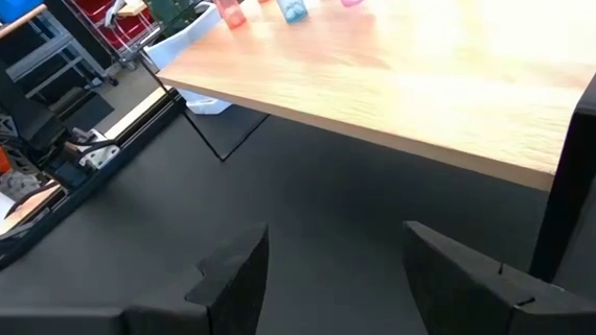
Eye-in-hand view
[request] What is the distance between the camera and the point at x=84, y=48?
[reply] 3.468 m.
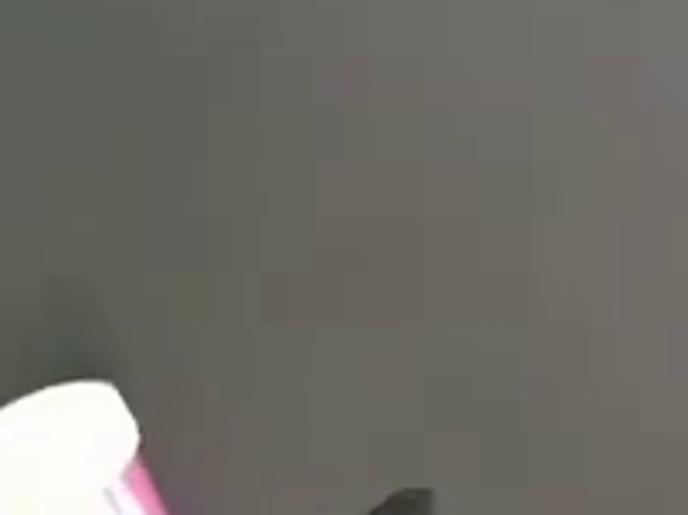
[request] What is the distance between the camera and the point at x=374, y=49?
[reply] 0.176 m.
